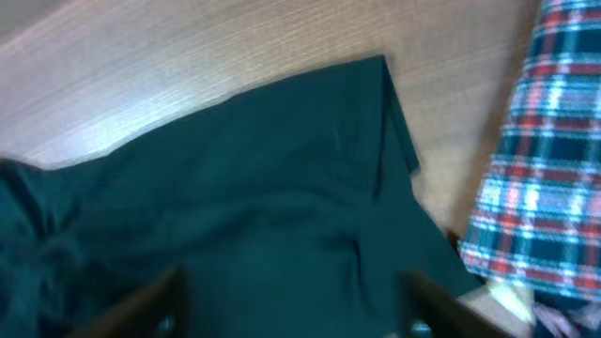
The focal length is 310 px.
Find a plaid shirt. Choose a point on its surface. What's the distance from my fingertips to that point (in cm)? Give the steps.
Where the fingertips would meet: at (296, 280), depth: about 9.5 cm
Plaid shirt: at (531, 244), depth: about 21.9 cm
Ahead = object depth - fingertip depth = 21.9 - 9.5 = 12.4 cm
Right of the fingertips: about 17.0 cm
Down from the fingertips: about 2.1 cm
Total distance = sqrt(ahead^2 + right^2 + down^2) = sqrt(12.4^2 + 17.0^2 + 2.1^2) = 21.1 cm
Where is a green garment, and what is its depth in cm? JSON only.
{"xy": [255, 196], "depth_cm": 30.4}
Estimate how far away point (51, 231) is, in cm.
37.5
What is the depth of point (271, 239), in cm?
30.4
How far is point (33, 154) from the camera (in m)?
0.376
